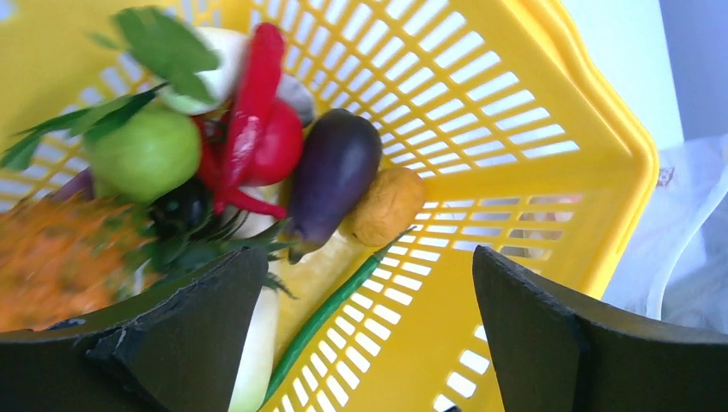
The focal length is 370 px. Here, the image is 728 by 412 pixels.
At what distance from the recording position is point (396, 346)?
289 millimetres

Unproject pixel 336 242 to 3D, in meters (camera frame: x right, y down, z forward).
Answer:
(-0.033, 0.033, 0.401)

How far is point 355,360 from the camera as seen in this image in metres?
0.314

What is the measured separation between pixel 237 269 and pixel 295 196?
219 mm

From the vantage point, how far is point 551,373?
0.277 feet

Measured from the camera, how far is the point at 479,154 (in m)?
0.306

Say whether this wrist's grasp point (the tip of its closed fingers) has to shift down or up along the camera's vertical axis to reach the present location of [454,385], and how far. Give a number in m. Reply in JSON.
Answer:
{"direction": "down", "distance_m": 0.090}

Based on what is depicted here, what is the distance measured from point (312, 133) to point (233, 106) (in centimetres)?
7.9

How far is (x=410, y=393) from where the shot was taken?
0.825 feet

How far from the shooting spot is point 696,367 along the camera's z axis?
0.048m

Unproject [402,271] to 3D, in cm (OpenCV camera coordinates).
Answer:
(3.2, 5.6, 34.6)

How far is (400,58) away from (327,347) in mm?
264

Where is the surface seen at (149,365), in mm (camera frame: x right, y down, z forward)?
(-45, 32, 76)

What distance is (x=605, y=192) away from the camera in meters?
0.234

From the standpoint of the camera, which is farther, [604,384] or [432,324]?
[432,324]

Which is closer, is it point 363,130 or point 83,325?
point 83,325

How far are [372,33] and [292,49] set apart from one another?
8.8cm

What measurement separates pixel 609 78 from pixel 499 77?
1.488ft

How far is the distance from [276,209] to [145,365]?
22.9 cm

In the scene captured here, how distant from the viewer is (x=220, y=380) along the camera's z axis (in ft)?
0.365

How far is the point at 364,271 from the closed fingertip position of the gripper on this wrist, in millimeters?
236

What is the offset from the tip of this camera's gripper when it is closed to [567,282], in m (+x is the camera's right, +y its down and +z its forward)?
(0.116, 0.022, 0.063)

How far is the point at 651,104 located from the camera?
0.601m

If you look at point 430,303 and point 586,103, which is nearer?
point 586,103

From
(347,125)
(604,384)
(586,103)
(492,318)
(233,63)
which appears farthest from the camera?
(347,125)

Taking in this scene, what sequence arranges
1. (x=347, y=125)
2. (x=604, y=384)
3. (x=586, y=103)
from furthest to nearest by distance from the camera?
(x=347, y=125) → (x=586, y=103) → (x=604, y=384)

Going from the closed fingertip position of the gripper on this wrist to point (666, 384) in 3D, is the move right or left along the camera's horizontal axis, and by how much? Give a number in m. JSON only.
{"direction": "right", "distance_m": 0.045}
